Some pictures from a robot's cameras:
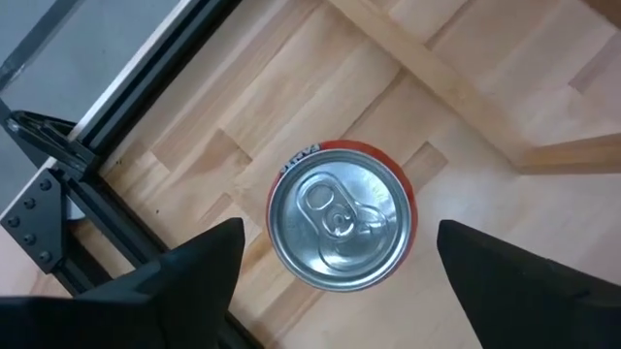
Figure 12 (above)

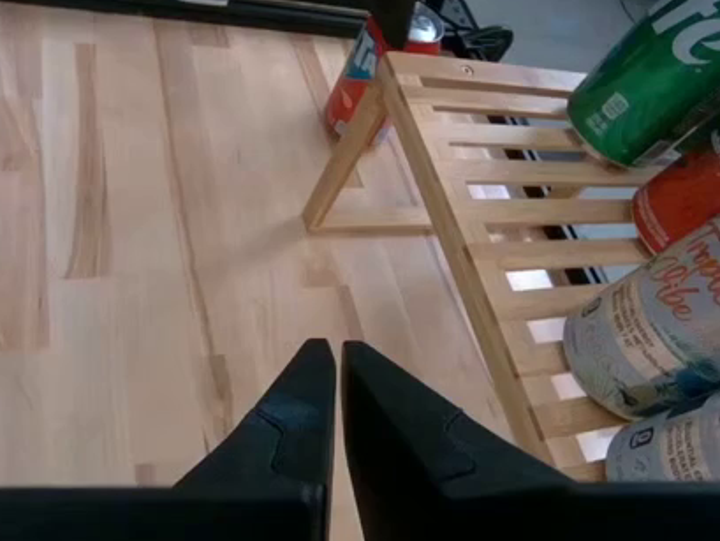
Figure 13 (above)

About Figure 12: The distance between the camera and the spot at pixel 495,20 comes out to 22.6 cm.
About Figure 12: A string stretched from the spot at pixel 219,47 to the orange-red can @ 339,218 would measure 19.9 cm.
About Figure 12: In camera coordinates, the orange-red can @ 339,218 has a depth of 11.8 cm.
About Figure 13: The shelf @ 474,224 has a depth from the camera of 29.6 cm.
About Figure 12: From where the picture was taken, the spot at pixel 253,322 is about 24.4 cm away.
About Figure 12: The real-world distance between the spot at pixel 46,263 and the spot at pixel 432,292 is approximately 29.6 cm.
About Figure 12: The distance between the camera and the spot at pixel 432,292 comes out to 22.7 cm.
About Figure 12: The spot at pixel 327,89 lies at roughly 24.0 cm from the camera.
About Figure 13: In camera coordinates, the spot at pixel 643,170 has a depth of 37.4 cm.
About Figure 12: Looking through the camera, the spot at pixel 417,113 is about 23.2 cm away.
